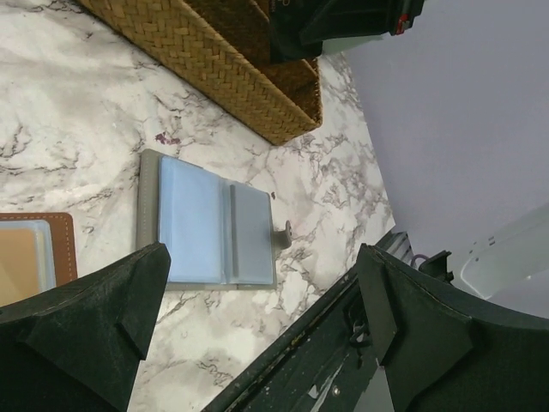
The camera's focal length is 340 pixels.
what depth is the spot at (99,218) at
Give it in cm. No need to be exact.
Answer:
I'd estimate 22 cm.
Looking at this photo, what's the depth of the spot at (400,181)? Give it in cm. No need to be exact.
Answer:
That's 77 cm.
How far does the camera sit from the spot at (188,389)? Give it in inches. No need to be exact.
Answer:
10 in or so.
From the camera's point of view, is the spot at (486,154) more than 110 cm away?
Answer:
no
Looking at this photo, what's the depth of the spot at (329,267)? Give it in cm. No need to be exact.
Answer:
The depth is 46 cm.
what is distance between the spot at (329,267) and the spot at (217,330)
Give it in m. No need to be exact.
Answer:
About 0.22 m.
